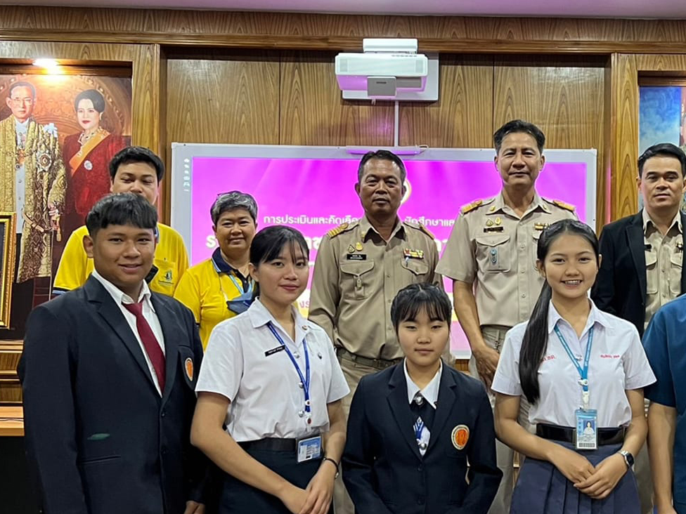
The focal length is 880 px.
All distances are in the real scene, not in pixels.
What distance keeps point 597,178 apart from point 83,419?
4749 millimetres

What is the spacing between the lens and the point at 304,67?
6.39 metres

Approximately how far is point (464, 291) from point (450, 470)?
1256 millimetres

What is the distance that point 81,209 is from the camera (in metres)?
6.38

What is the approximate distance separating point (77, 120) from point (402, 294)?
14.6ft

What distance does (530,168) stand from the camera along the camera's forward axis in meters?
3.50

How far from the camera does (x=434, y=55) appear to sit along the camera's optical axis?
624cm

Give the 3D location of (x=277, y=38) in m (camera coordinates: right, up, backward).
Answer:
(-0.45, 1.54, -6.20)

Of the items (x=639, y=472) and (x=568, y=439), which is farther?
(x=639, y=472)

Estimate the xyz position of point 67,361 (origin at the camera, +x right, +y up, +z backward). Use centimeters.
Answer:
(-71, -27, -234)

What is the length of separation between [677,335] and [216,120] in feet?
15.2

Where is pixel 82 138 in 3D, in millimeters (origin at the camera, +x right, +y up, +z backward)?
(-1839, 846, -6415)

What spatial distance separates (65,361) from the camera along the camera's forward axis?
7.68ft

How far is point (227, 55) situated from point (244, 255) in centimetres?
311

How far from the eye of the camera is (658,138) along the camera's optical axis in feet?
20.3

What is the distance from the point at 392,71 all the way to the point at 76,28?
7.28 feet

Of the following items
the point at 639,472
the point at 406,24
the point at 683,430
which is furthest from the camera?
the point at 406,24

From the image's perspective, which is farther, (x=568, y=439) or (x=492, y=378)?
(x=492, y=378)

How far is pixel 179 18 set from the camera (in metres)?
6.24

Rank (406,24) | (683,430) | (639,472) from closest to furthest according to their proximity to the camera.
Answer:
(683,430) < (639,472) < (406,24)

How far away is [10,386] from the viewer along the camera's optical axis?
633 centimetres

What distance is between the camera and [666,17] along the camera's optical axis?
19.6 ft

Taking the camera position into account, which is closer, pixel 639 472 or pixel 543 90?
pixel 639 472
